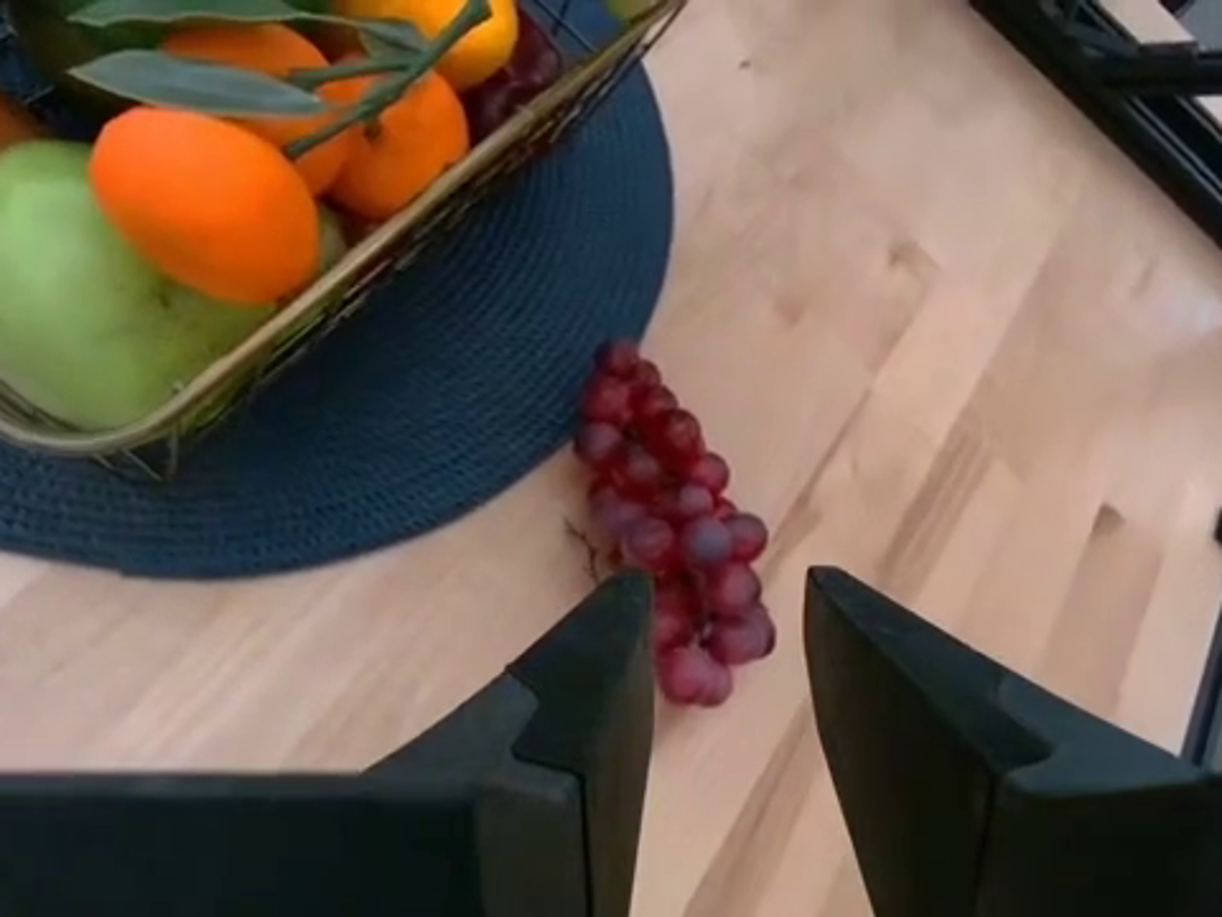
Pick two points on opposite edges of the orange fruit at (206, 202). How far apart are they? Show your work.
Actual size ≈ 3.4 cm
Edges: (173, 279), (240, 127)
Size in pixels = sqrt((240 - 173)^2 + (279 - 127)^2) = 166 px
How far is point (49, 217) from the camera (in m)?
0.18
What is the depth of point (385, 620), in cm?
28.2
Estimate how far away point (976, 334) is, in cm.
43.6
